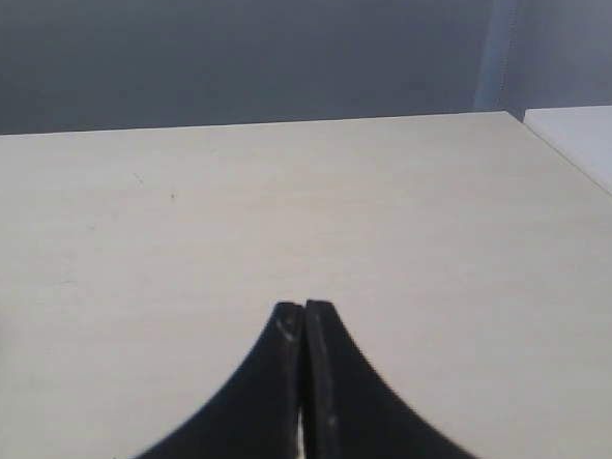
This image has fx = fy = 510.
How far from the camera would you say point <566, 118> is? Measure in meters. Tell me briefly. From the lens, point <566, 118> is about 0.613 meters away.
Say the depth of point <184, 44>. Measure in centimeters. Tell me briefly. The depth of point <184, 44> is 81.8 centimeters.
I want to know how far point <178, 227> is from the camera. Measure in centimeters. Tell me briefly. The range from the camera to point <178, 227> is 44.9 centimeters.
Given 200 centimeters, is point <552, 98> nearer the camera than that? Yes.
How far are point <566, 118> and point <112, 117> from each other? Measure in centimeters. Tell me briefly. The estimated distance from point <112, 117> to point <566, 118> is 71.4 centimeters.
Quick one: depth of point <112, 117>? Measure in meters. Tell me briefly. In this image, the depth of point <112, 117> is roughly 0.892 meters.
